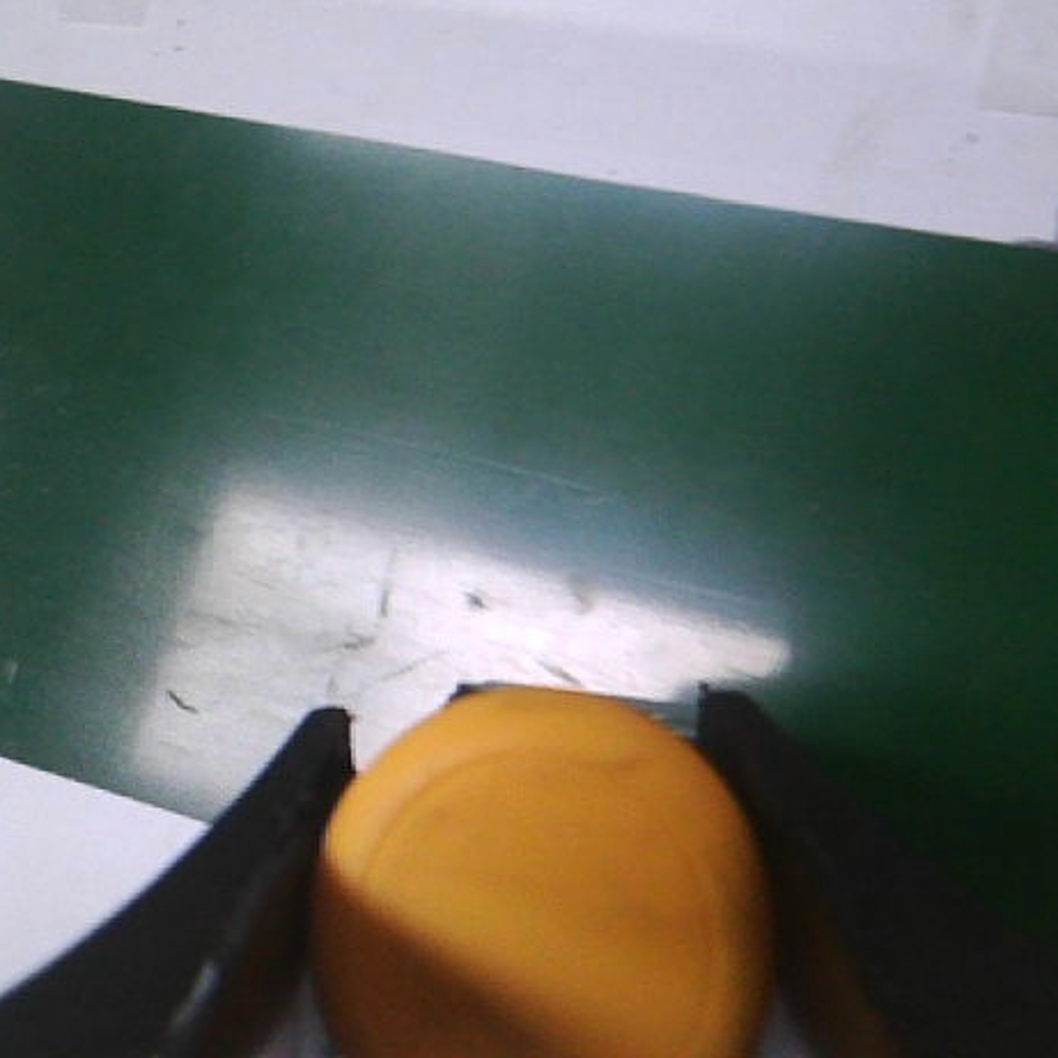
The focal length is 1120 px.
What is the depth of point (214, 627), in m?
0.238
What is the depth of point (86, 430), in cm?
25.3
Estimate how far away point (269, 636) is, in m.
0.235
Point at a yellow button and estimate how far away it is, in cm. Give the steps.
Pixel: (542, 880)
Opposite edges: (320, 873), (763, 873)
Apparent size = 763 - 320 = 443 px
True size: about 3.5 cm
Distance = focal length * true size / apparent size = 1120 * 3.5 / 443 = 8.8 cm
